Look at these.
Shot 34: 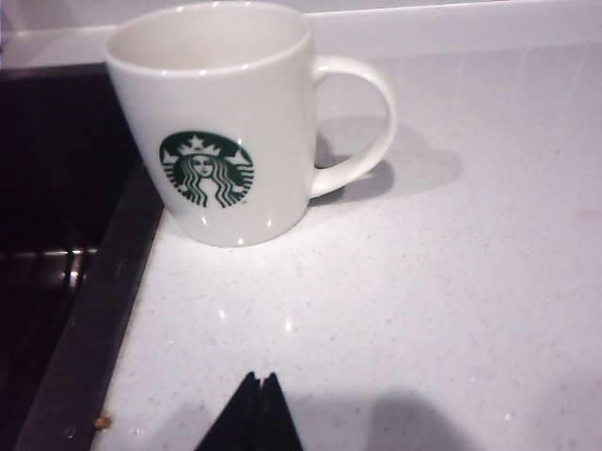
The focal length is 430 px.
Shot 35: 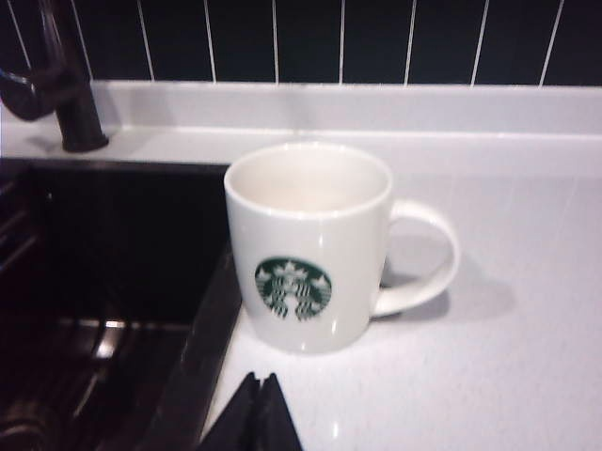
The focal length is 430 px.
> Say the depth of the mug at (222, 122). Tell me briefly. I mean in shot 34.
Estimated at 6 inches.
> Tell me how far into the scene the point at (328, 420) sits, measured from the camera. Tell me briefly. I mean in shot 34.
It's 6 inches away.
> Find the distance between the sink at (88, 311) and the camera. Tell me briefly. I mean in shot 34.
7 inches, roughly.
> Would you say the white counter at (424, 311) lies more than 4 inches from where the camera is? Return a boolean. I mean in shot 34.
True
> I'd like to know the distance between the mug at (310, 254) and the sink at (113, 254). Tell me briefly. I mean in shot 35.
Roughly 14 inches.
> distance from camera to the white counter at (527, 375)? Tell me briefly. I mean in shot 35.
Approximately 9 inches.
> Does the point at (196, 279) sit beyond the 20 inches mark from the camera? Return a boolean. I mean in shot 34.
False
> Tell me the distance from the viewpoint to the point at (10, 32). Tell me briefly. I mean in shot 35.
21 inches.
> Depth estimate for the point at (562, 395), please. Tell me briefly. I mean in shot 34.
6 inches from the camera.
